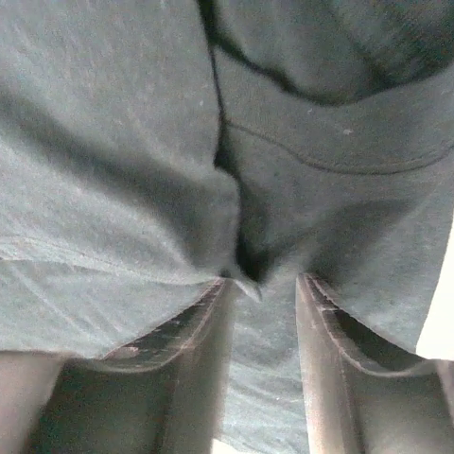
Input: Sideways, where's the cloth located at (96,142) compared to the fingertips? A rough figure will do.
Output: Left 7 cm.
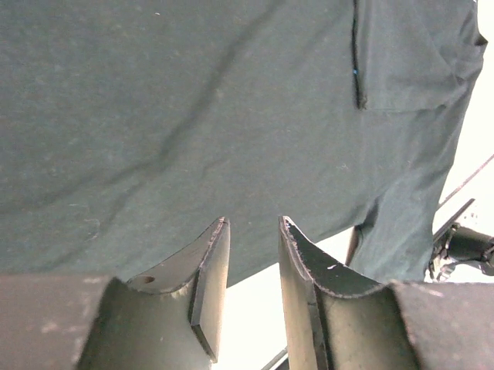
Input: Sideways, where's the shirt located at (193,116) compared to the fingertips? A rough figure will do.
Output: Left 4 cm.
